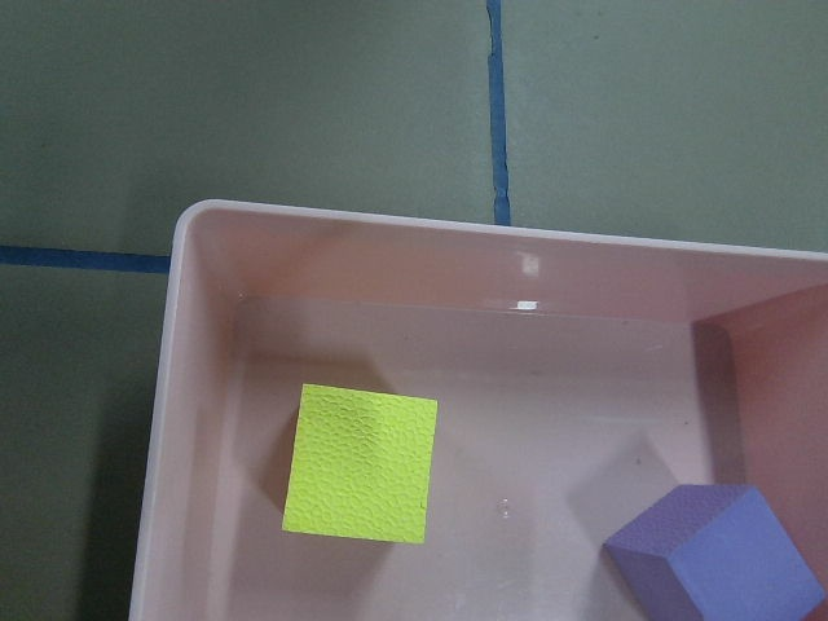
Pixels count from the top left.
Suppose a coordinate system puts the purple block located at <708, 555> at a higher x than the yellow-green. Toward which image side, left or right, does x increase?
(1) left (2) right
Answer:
2
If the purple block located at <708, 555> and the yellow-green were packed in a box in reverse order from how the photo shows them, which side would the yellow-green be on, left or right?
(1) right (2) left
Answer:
1
